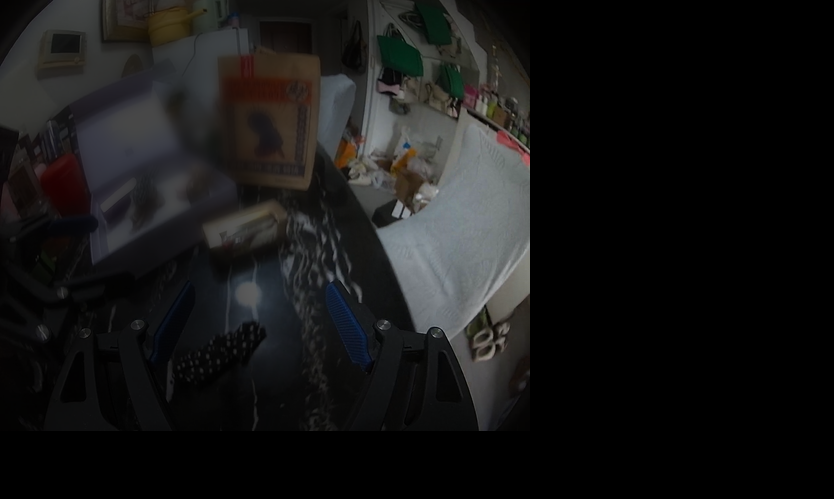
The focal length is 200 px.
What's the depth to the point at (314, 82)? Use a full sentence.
In this image, the depth of the point at (314, 82) is roughly 23.1 centimeters.
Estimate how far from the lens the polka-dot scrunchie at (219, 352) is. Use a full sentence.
The distance from the camera to the polka-dot scrunchie at (219, 352) is 16.8 centimeters.
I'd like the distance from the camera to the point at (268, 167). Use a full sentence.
The camera sees the point at (268, 167) at a depth of 34.2 centimeters.
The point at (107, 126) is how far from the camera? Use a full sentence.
In camera coordinates, the point at (107, 126) has a depth of 32.5 centimeters.
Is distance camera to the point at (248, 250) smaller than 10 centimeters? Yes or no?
No.
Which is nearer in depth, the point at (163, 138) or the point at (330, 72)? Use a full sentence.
Between the point at (163, 138) and the point at (330, 72), the one closer to the camera is the point at (163, 138).
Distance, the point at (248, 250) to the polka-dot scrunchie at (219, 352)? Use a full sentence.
Measured point to point, the point at (248, 250) and the polka-dot scrunchie at (219, 352) are 12.5 centimeters apart.
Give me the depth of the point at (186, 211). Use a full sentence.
The point at (186, 211) has a depth from the camera of 24.4 centimeters.
